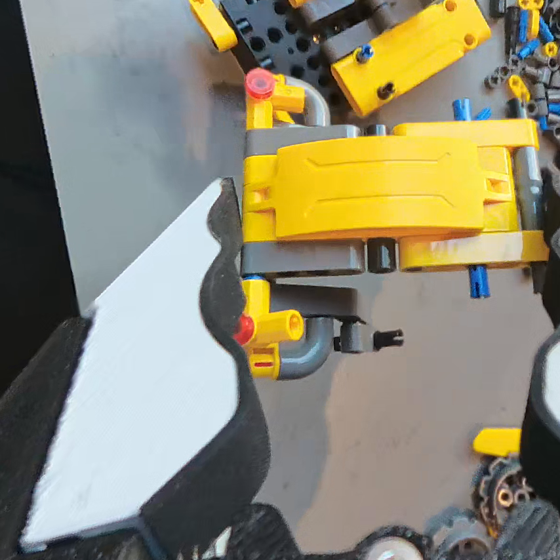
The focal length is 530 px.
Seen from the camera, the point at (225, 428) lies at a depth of 7.4 centimeters.
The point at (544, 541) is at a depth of 5.5 centimeters.
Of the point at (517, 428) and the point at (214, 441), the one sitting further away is the point at (517, 428).
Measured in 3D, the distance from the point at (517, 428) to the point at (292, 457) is 11.6 centimeters.
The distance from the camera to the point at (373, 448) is 24.9 centimeters.
